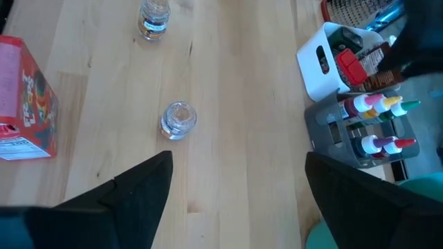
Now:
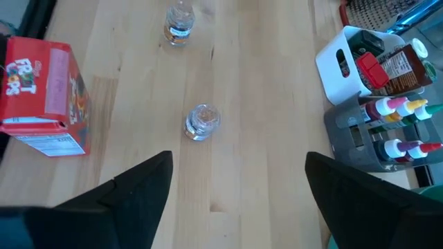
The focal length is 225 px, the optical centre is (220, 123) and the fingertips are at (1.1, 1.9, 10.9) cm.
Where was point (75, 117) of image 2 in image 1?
[32, 118]
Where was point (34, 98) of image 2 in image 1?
out of view
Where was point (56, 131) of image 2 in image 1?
[5, 136]
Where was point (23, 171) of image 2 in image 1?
out of view
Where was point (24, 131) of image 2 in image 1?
out of view
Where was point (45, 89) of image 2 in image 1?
out of view
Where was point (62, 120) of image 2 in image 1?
[12, 123]
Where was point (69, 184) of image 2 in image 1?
[32, 188]
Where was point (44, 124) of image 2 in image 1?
out of view
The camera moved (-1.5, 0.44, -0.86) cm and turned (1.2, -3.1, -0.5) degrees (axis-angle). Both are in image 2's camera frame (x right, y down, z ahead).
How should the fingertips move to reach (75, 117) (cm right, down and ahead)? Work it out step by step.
Same point in image 1: (32, 118)
Lens distortion: small
With the camera's turn undone = (32, 118) rotated by (-1.2, 3.1, 0.5) degrees = (52, 121)
Shift in x = 52 - 75 = -23 px
Pixels from centre = 52 - 220 = -168 px
Depth = (focal length * move right - pixels from centre * move ahead) / shift = (225 * (-1.5) - (-168) * (-0.86)) / (-23) = (-337.5 - 144.48) / (-23) = -481.98 / (-23) = 21.0 cm
Right of the camera = (x - centre x) * depth / focal length = (75 - 220) * 21.0 / 225 = -13.5 cm
Down from the camera = (y - centre y) * depth / focal length = (117 - 123) * 21.0 / 225 = -0.6 cm
Offset = (right, down, depth) - fingertips = (-13.5, -0.6, 21.0) - (1.1, 1.9, 10.9) = (-14.6, -2.5, 10.1) cm
Would the fingertips close on that exact spot? no
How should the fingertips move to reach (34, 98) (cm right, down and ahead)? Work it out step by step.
Same point in image 1: out of view, so can't triangulate
Depth ≈ 15.9 cm
Right of the camera ≈ -13.3 cm
Down from the camera ≈ -1.8 cm
Offset = (right, down, depth) - fingertips = (-13.3, -1.8, 15.9) - (1.1, 1.9, 10.9) = (-14.4, -3.7, 5.0) cm
Would the fingertips close on that exact spot? no
